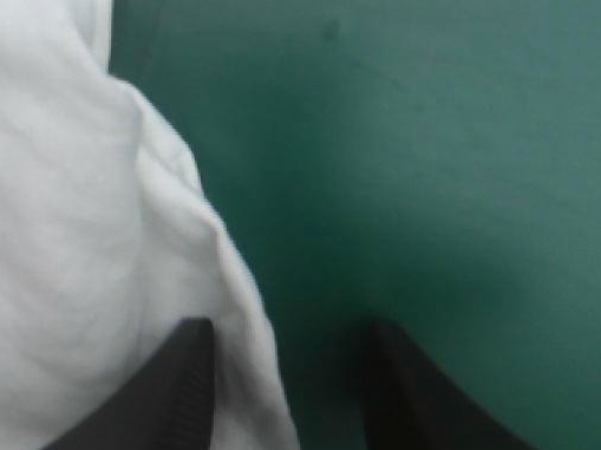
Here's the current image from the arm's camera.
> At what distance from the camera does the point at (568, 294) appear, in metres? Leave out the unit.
0.124
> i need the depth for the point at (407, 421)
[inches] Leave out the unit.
3.5
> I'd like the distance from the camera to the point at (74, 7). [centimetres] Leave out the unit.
9.9
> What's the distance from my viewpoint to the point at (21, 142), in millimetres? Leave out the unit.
105
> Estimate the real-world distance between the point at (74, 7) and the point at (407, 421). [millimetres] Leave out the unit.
87
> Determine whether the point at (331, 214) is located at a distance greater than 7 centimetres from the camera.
Yes
